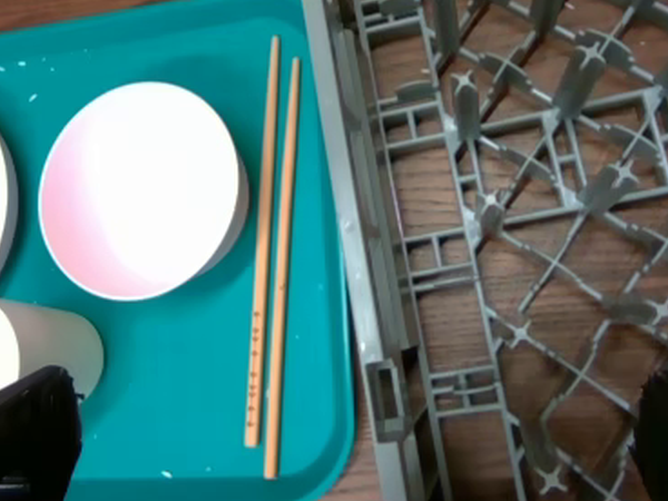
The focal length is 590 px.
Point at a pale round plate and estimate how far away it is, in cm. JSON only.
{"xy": [146, 180], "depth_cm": 36.0}
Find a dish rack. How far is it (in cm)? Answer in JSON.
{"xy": [658, 167], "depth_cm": 30.1}
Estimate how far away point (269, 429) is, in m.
0.323
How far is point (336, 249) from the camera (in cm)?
33.9
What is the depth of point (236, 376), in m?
0.336
